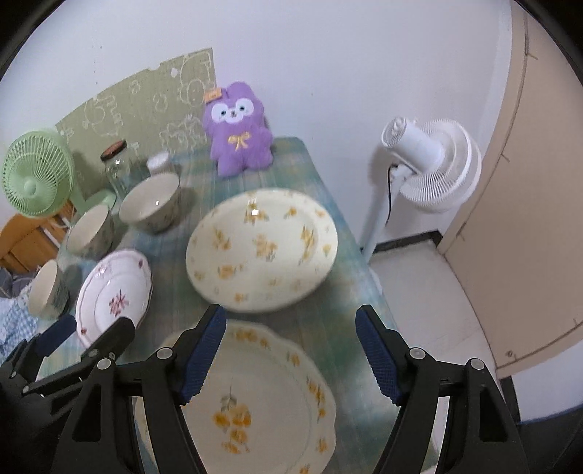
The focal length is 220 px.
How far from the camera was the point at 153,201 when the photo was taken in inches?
14.14

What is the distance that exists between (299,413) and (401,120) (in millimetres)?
587

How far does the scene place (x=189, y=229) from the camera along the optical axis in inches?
14.10

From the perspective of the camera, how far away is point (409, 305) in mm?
969

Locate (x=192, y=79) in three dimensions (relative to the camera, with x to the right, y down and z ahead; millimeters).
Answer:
(-222, -389, 366)

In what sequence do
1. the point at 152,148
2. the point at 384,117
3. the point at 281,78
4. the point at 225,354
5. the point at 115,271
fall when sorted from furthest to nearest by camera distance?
the point at 384,117 → the point at 152,148 → the point at 281,78 → the point at 115,271 → the point at 225,354

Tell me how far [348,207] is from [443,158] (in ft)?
1.398

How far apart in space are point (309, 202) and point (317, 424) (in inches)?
11.15

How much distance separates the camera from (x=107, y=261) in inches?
11.39

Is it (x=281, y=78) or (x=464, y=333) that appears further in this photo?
(x=464, y=333)

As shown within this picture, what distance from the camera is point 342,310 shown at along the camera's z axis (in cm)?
25.9

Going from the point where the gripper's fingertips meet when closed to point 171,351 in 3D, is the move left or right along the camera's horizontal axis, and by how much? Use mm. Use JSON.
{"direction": "left", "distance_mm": 47}

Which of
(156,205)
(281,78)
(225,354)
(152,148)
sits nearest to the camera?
(225,354)

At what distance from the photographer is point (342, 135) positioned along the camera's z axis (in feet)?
1.891

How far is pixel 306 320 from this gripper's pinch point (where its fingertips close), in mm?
135

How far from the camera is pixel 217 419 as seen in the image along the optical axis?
0.604 feet

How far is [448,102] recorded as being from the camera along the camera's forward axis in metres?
0.495

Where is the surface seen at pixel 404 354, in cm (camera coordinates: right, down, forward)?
(4.5, 4.1, 7.3)

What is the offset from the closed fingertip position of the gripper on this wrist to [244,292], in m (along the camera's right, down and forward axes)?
(-0.052, 0.011, 0.119)

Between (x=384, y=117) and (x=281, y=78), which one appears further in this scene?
(x=384, y=117)

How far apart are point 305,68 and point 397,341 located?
0.570 meters

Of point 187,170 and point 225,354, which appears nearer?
point 225,354

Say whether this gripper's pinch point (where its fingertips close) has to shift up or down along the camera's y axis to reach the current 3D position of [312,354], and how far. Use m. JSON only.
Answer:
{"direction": "down", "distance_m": 0.079}

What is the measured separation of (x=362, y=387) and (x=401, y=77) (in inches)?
28.25

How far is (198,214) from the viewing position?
1.245 feet

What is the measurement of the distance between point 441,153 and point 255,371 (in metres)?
0.605

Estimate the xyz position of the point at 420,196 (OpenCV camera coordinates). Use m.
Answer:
(0.340, -0.140, 0.503)
